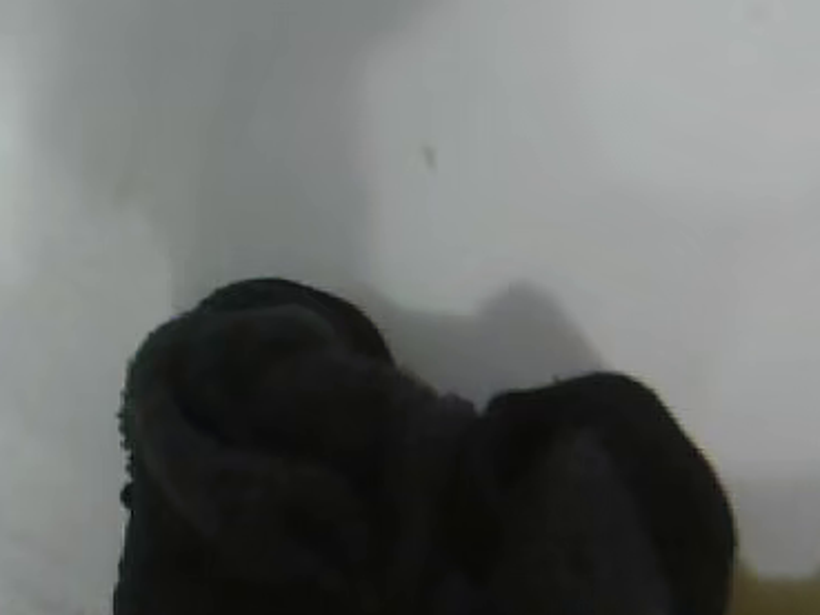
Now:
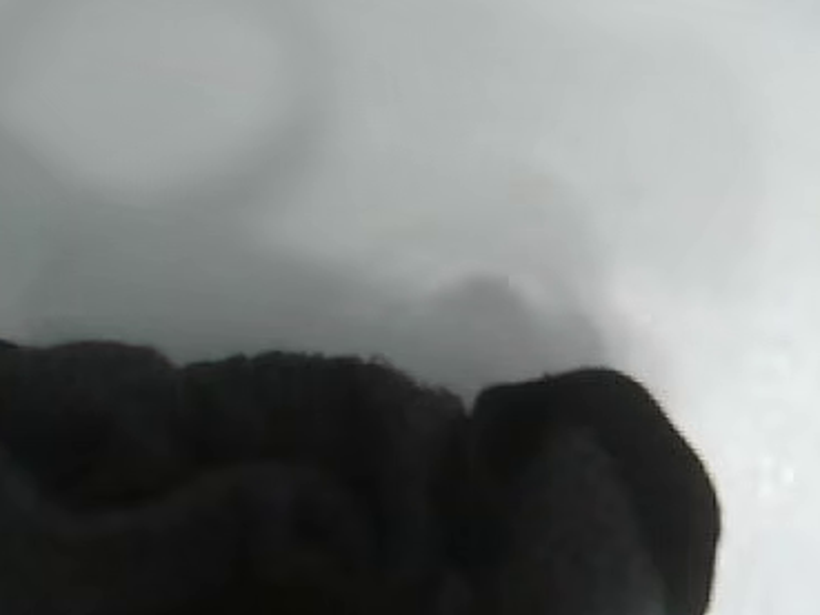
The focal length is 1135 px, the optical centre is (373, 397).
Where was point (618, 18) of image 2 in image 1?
out of view
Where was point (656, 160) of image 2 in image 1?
out of view
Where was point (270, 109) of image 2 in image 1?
out of view
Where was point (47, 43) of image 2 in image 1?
out of view
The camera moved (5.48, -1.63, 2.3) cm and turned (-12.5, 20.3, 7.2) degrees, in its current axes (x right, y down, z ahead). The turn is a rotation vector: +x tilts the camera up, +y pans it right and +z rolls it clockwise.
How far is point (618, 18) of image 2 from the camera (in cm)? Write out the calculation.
Match in image 1: out of view, so can't triangulate
Depth by eye ≈ 13.5 cm
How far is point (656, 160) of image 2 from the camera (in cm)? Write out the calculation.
Match in image 1: out of view, so can't triangulate
Depth by eye ≈ 13.8 cm
